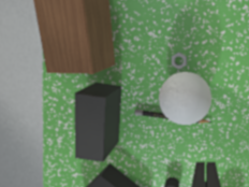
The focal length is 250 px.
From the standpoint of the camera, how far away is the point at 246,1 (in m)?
0.242

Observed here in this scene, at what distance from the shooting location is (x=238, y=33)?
0.252 metres

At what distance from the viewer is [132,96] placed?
30.9cm

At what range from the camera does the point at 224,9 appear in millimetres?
251

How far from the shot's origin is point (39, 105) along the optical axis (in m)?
1.380

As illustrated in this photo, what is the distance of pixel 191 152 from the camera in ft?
1.000
